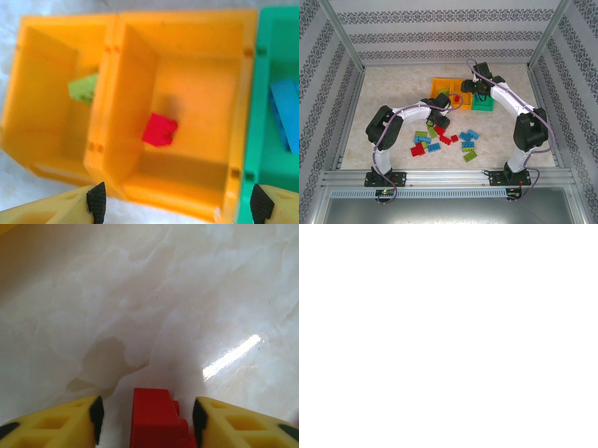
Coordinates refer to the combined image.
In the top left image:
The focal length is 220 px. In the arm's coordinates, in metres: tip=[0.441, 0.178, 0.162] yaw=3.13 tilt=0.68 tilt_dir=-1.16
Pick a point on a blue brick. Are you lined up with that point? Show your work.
Blue brick: at (293, 116)
Going straight down, the gripper lands at: (220, 167)
Error right in the picture ≈ 0.068 m
Error up in the picture ≈ 0.046 m
Picture right, in the arm's axes = (cos(yaw), sin(yaw)) = (cos(3.13), sin(3.13)) = (-1.000, 0.012)
Picture up, in the arm's axes = (-sin(yaw), cos(yaw)) = (-0.012, -1.000)
Move = error right * picture right + error up * picture up = 0.068 * (-1.000, 0.012) + 0.046 * (-0.012, -1.000) = (-0.069, -0.045) m
Target = tip + move = (0.441, 0.178) + (-0.069, -0.045) = (0.372, 0.133) m
Length of the move = sqrt((-0.069)^2 + (-0.045)^2) = 0.082 m
Lined up (within 0.02 m)? 0.082 >= 0.02, so no
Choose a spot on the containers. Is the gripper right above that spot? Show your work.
Containers: at (243, 88)
Going straight down, the gripper lands at: (220, 167)
Error right in the picture ≈ 0.029 m
Error up in the picture ≈ 0.062 m
Picture right, in the arm's axes = (cos(yaw), sin(yaw)) = (cos(3.13), sin(3.13)) = (-1.000, 0.012)
Picture up, in the arm's axes = (-sin(yaw), cos(yaw)) = (-0.012, -1.000)
Move = error right * picture right + error up * picture up = 0.029 * (-1.000, 0.012) + 0.062 * (-0.012, -1.000) = (-0.030, -0.062) m
Target = tip + move = (0.441, 0.178) + (-0.030, -0.062) = (0.411, 0.116) m
Length of the move = sqrt((-0.030)^2 + (-0.062)^2) = 0.069 m
Lined up (within 0.02 m)? 0.069 >= 0.02, so no
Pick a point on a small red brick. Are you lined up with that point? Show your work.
Small red brick: at (160, 129)
Going straight down, the gripper lands at: (220, 167)
Error right in the picture ≈ -0.053 m
Error up in the picture ≈ 0.038 m
Picture right, in the arm's axes = (cos(yaw), sin(yaw)) = (cos(3.13), sin(3.13)) = (-1.000, 0.012)
Picture up, in the arm's axes = (-sin(yaw), cos(yaw)) = (-0.012, -1.000)
Move = error right * picture right + error up * picture up = -0.053 * (-1.000, 0.012) + 0.038 * (-0.012, -1.000) = (0.053, -0.039) m
Target = tip + move = (0.441, 0.178) + (0.053, -0.039) = (0.494, 0.139) m
Length of the move = sqrt(0.053^2 + (-0.039)^2) = 0.066 m
Lined up (within 0.02 m)? 0.066 >= 0.02, so no
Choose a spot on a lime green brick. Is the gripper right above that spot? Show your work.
Lime green brick: at (83, 88)
Going straight down, the gripper lands at: (220, 167)
Error right in the picture ≈ -0.147 m
Error up in the picture ≈ 0.089 m
Picture right, in the arm's axes = (cos(yaw), sin(yaw)) = (cos(3.13), sin(3.13)) = (-1.000, 0.012)
Picture up, in the arm's axes = (-sin(yaw), cos(yaw)) = (-0.012, -1.000)
Move = error right * picture right + error up * picture up = -0.147 * (-1.000, 0.012) + 0.089 * (-0.012, -1.000) = (0.146, -0.091) m
Target = tip + move = (0.441, 0.178) + (0.146, -0.091) = (0.587, 0.087) m
Length of the move = sqrt(0.146^2 + (-0.091)^2) = 0.172 m
Lined up (within 0.02 m)? 0.172 >= 0.02, so no
